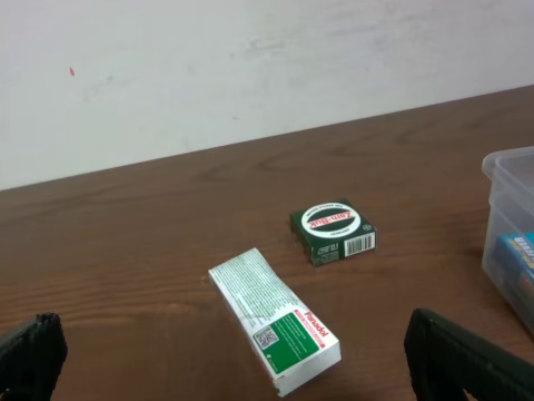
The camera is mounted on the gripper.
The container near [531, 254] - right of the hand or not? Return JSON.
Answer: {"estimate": true}
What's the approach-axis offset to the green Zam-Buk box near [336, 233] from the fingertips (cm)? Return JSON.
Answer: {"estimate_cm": 21.7}
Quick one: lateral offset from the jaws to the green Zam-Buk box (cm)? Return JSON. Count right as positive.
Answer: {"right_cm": 10.3}
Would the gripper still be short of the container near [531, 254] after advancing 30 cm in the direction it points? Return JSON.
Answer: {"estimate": false}
